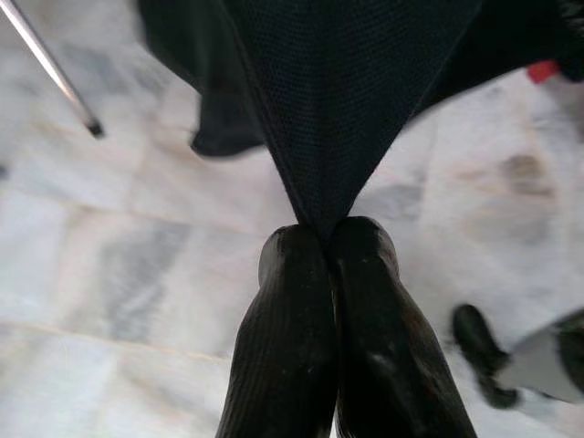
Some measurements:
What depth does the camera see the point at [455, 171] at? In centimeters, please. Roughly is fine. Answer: That's 81 cm.
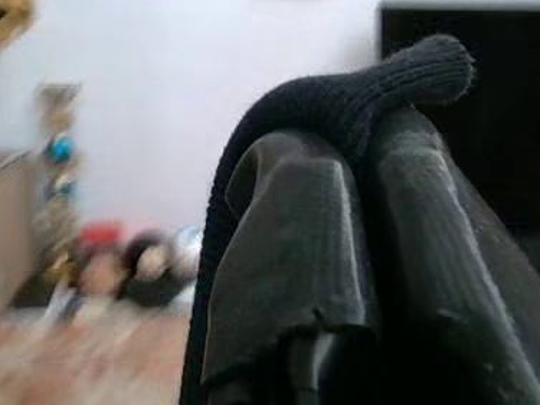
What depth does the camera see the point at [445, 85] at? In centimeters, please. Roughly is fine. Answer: That's 10 cm.
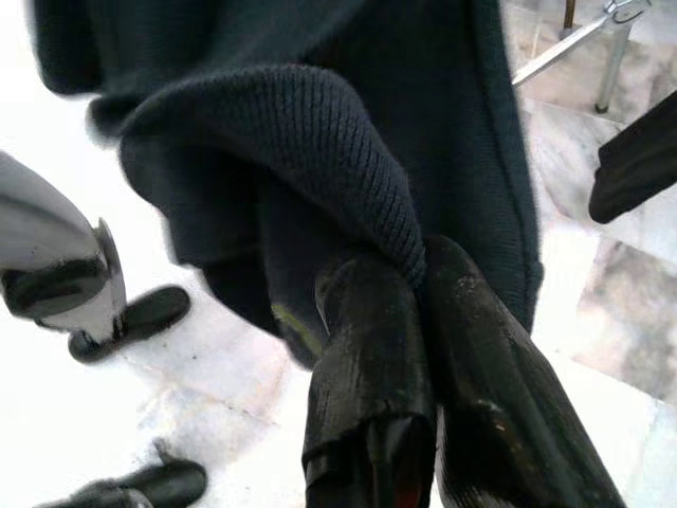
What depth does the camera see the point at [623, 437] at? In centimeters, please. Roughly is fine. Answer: That's 84 cm.
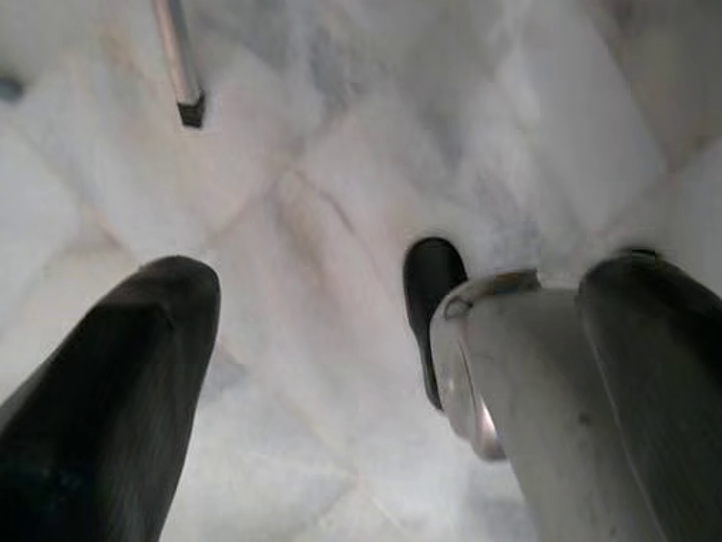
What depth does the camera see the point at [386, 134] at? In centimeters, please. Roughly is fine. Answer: That's 63 cm.
